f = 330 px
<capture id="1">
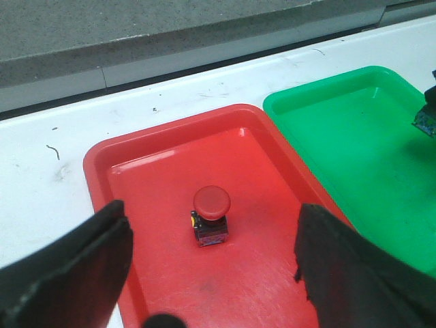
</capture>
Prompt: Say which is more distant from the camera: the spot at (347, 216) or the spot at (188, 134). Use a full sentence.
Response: Of the pair the spot at (347, 216) and the spot at (188, 134), the one farther out is the spot at (188, 134).

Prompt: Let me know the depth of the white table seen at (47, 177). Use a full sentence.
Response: The estimated depth of the white table seen at (47, 177) from the camera is 43.8 cm.

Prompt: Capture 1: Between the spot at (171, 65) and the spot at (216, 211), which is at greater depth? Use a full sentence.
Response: When the spot at (171, 65) and the spot at (216, 211) are compared by camera distance, the farther is the spot at (171, 65).

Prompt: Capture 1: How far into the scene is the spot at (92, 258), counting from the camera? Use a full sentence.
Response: From the lens, the spot at (92, 258) is about 8.1 cm away.

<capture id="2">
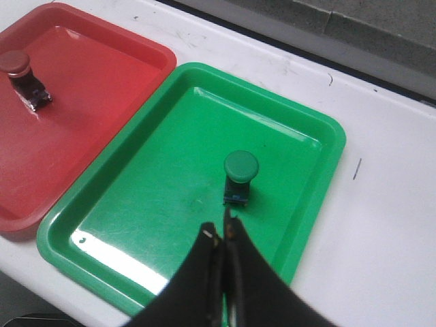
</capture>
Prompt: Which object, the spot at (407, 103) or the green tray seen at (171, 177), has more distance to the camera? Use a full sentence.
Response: Of the pair the spot at (407, 103) and the green tray seen at (171, 177), the one farther out is the spot at (407, 103).

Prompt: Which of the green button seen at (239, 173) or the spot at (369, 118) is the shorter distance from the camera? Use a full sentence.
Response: Depth-wise, of the green button seen at (239, 173) and the spot at (369, 118), the nearer is the green button seen at (239, 173).

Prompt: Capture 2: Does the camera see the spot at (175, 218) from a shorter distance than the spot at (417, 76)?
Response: yes

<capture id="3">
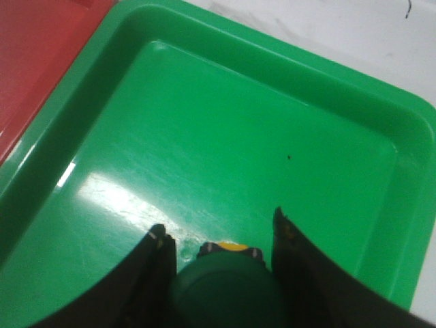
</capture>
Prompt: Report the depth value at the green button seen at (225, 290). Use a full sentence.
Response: The scene depth at the green button seen at (225, 290) is 9.5 cm.

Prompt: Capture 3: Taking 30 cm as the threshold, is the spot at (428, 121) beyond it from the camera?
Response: no

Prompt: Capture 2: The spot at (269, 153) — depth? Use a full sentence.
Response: The camera's distance to the spot at (269, 153) comes out to 45.5 cm.

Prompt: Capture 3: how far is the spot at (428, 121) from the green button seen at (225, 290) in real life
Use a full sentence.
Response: The straight-line distance between the green button seen at (225, 290) and the spot at (428, 121) is 20.7 cm.

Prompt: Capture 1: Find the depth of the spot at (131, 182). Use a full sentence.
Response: The distance between the lens and the spot at (131, 182) is 43.8 cm.

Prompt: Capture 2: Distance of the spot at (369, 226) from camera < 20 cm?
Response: no

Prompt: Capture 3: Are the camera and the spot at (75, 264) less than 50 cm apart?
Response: yes

